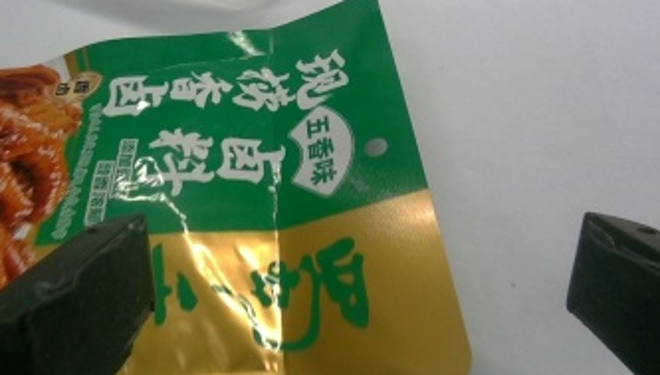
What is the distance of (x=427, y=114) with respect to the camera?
19.4 cm

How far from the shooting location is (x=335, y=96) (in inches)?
6.79

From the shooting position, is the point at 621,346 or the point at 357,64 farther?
the point at 357,64

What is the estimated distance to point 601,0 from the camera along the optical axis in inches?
9.41

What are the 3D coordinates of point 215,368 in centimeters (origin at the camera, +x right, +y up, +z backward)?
(-3.4, -5.4, -12.6)

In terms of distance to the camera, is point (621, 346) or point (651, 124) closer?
point (621, 346)

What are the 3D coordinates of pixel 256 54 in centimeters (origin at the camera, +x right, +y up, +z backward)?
(-3.4, 6.0, -19.8)

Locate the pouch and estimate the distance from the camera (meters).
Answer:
[300,262], 0.141 meters

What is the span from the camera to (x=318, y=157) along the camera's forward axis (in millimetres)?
160

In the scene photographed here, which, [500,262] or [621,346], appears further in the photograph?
[500,262]

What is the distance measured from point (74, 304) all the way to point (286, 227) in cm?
9.0

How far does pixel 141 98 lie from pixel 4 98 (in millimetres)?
63

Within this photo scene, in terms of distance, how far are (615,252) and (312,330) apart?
0.271ft

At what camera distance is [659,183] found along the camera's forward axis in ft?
0.560

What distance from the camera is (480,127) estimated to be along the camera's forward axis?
188 mm

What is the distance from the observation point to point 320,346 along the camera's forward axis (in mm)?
125

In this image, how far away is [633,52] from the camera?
0.701 ft

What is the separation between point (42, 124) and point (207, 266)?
10.0cm
